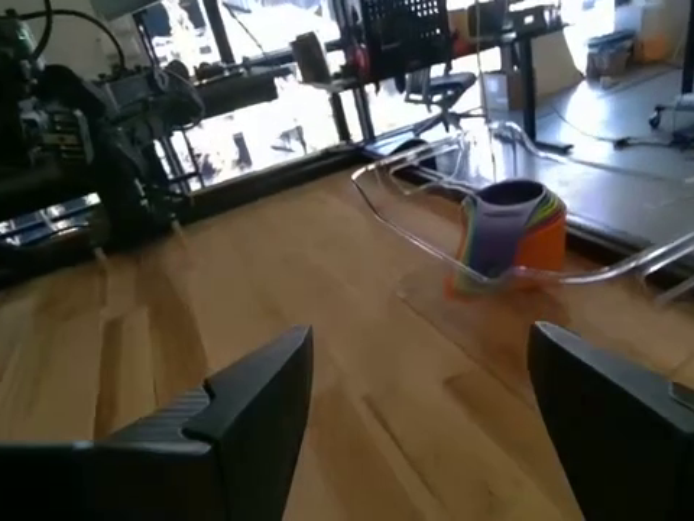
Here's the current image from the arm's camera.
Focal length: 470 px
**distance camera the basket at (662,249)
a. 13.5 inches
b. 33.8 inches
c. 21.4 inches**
a

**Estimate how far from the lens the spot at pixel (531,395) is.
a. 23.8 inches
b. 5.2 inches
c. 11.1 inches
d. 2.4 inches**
c

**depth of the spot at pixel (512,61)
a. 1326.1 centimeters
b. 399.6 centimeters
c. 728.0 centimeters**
b

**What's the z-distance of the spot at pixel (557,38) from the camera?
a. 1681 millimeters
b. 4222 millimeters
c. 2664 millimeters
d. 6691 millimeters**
b

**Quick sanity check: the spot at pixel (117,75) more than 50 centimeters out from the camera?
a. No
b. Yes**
b

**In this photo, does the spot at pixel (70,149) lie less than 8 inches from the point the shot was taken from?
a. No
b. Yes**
a

